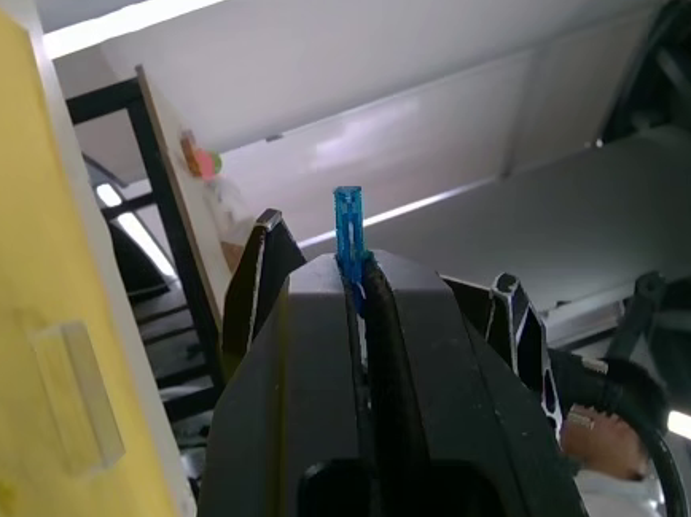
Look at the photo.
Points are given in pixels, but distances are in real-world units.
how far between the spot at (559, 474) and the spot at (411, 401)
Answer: 0.015 m
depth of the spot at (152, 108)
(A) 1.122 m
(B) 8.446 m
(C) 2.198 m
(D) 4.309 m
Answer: (A)
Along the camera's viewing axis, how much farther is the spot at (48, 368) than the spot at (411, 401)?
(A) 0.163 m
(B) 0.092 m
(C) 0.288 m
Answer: (C)
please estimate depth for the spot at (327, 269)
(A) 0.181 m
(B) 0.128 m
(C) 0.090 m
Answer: (C)
